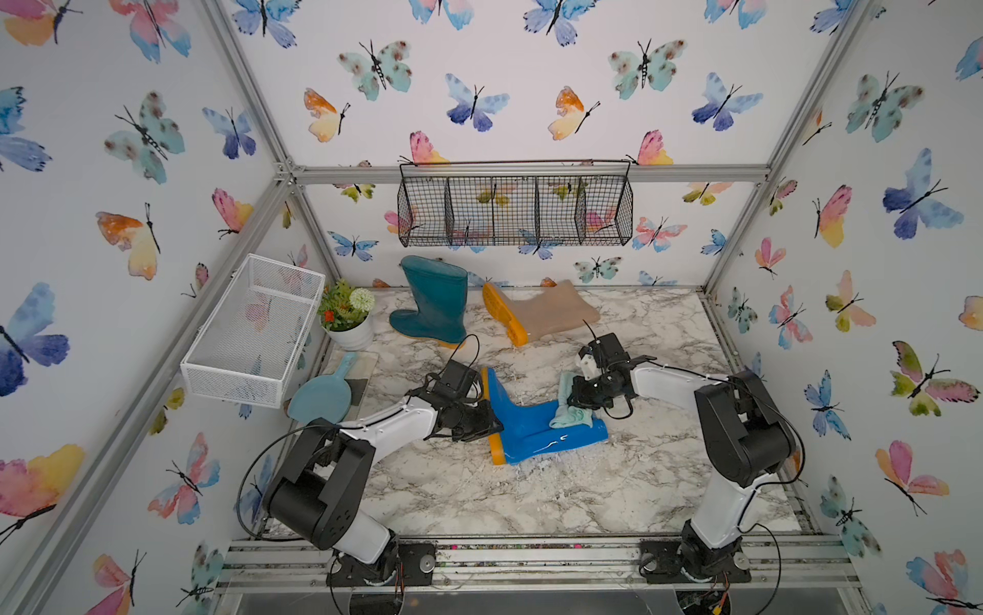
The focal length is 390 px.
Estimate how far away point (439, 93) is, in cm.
83.8
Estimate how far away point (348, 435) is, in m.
0.486
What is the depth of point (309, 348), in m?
1.098
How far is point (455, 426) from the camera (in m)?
0.761
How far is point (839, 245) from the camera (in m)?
0.781
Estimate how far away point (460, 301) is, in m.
0.953
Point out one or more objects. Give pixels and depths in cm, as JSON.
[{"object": "aluminium front rail", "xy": [262, 565], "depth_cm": 76.3}, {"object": "potted plant white pot", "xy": [358, 336], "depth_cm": 102.0}, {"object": "beige rubber boot", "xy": [562, 305], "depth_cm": 118.1}]
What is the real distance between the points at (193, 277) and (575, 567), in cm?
91.2
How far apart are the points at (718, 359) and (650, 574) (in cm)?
59.5
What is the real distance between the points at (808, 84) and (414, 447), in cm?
116.6
